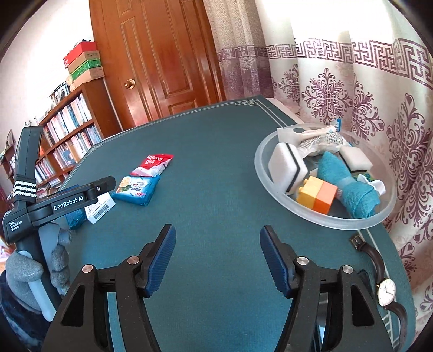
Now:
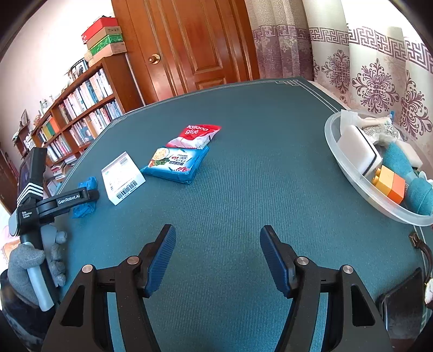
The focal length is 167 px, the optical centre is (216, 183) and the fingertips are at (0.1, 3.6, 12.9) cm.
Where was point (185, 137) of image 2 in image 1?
[144, 167]
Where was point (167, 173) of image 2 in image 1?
[129, 197]
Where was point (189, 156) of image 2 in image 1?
[145, 183]
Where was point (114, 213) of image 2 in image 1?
[92, 231]
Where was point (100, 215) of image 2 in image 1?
[82, 233]
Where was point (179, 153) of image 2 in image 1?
[139, 181]
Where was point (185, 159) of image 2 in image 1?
[142, 185]
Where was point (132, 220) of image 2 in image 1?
[105, 236]
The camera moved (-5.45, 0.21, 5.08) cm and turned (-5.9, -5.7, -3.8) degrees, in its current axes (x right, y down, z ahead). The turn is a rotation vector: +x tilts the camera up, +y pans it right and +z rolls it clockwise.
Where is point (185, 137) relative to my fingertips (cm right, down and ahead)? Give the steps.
Match in image 1: (144, 167)
Lens distortion: too large to triangulate
Depth: about 24.9 cm
Right of the camera: about -4.8 cm
Down from the camera: about -7.0 cm
Offset = (right, down, depth) - fingertips = (-4.8, -7.0, 24.9) - (0.1, 3.6, 12.9) = (-4.9, -10.6, 12.0) cm
Would closing now pinch that exact spot? no
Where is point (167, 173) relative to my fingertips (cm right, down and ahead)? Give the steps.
Match in image 1: (129, 197)
Lens distortion: too large to triangulate
Depth: about 21.1 cm
Right of the camera: about -6.4 cm
Down from the camera: about -1.3 cm
Offset = (right, down, depth) - fingertips = (-6.4, -1.3, 21.1) - (0.1, 3.6, 12.9) = (-6.5, -4.9, 8.2) cm
Would closing now pinch that exact spot? no
